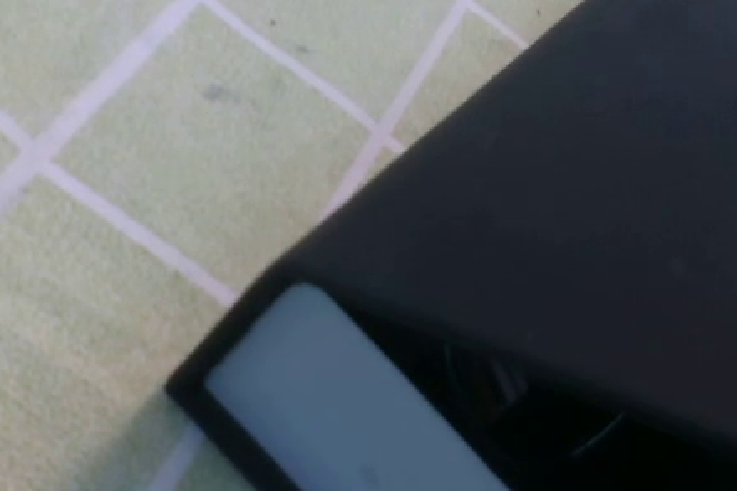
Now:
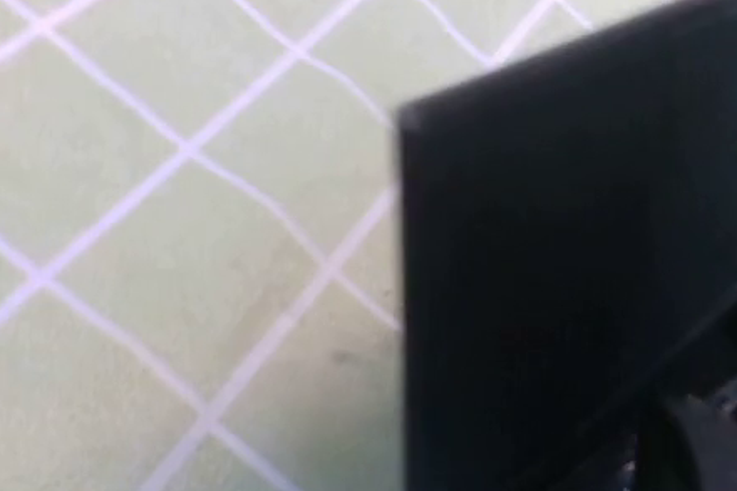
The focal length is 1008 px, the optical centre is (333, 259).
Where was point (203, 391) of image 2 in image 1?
[27, 122]
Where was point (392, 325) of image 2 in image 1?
[281, 60]
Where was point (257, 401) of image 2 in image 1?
[103, 137]
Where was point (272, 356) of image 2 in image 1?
[122, 85]
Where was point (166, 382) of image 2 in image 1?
out of view
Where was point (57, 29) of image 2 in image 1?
out of view
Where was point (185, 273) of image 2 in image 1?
out of view
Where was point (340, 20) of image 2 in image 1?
out of view
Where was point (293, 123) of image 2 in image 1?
out of view
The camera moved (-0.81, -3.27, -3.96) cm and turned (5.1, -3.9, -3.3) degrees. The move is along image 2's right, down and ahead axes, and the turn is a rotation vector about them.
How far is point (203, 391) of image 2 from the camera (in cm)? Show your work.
Match in image 1: (27, 122)
Lens distortion: small
Corrected for the turn = (27, 122) rotated by (-5.1, 3.9, 3.3) degrees = (108, 199)
Parallax in y = 199 − 391 = -192 px
Pixels from centre = 199 − 259 = -60 px
Depth = (focal length × move down − pixels from centre × move ahead) ÷ parallax = (1008 × (-3.27) − (-60) × (-3.96)) ÷ (-192) = (-3296.16 − 237.6) ÷ (-192) = -3533.76 ÷ (-192) = 18.4 cm
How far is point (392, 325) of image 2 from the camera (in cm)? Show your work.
Match in image 1: (281, 60)
Lens distortion: small
Corrected for the turn = (281, 60) rotated by (-5.1, 3.9, 3.3) degrees = (359, 151)
Parallax in y = 151 − 325 = -174 px
Pixels from centre = 151 − 259 = -108 px
Depth = (focal length × move down − pixels from centre × move ahead) ÷ parallax = (1008 × (-3.27) − (-108) × (-3.96)) ÷ (-174) = (-3296.16 − 427.68) ÷ (-174) = -3723.84 ÷ (-174) = 21.4 cm
